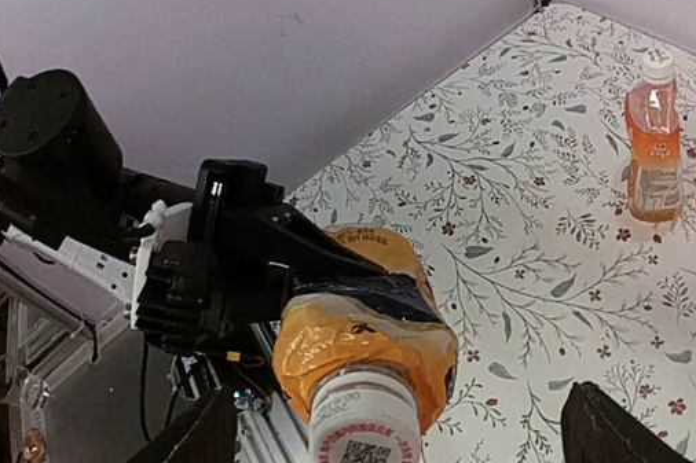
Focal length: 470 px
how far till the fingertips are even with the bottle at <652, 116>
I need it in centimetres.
Around 29.3 centimetres to go.
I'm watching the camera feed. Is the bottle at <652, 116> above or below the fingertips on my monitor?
In the image, the bottle at <652, 116> is above the fingertips.
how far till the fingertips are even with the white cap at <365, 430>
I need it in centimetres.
Around 0.9 centimetres to go.
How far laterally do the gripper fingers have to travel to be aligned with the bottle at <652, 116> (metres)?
Estimate: 0.229 metres right.
